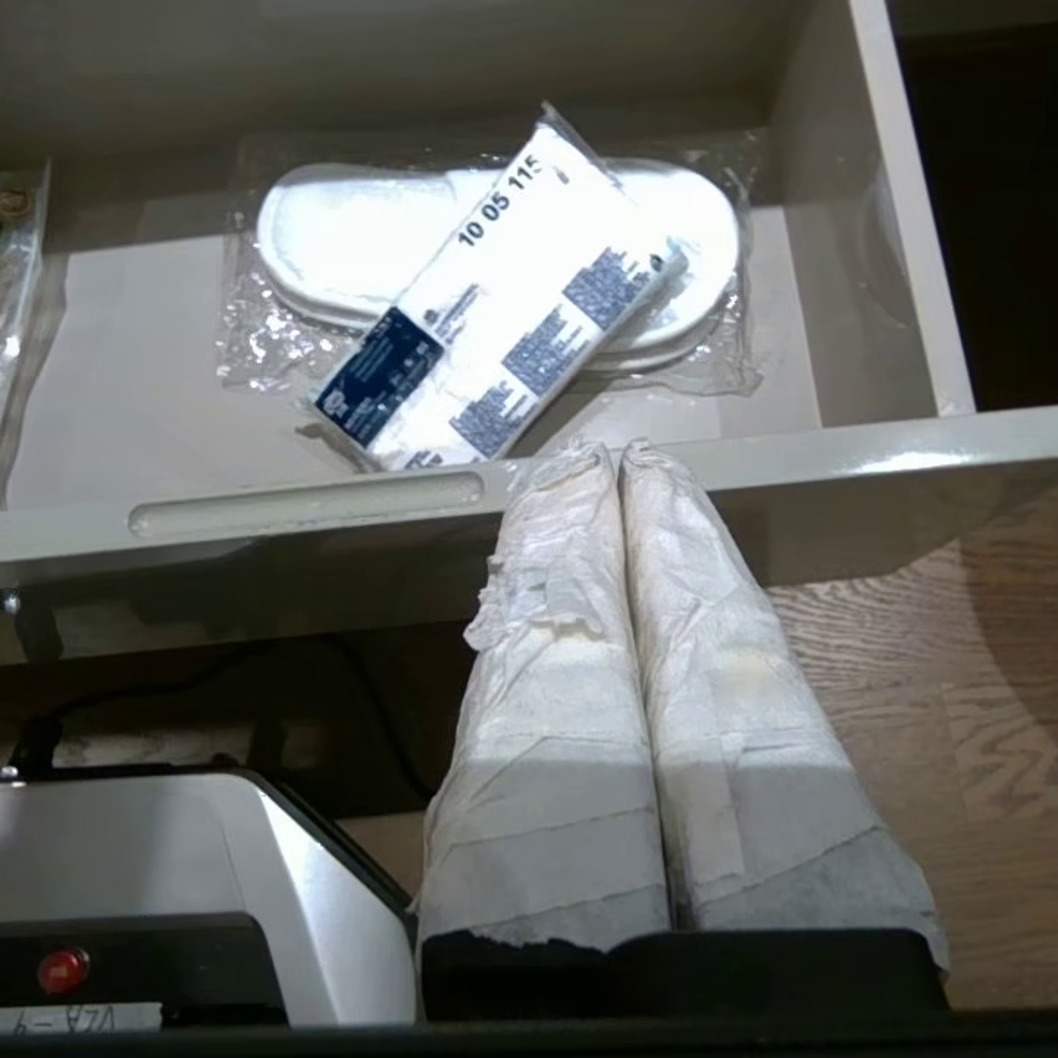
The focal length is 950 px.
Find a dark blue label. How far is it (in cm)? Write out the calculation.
Position in the image: (394, 357)
Endpoints: (338, 426), (419, 326)
Size in pixels = sqrt((419 - 338)^2 + (426 - 326)^2) = 129 px
Actual size ≈ 6.5 cm
Distance from the camera = focal length * actual size / size in pixels = 950 * 6.5 / 129 = 47.9 cm
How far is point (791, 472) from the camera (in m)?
0.300
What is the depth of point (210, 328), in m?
0.540
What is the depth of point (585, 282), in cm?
45.7
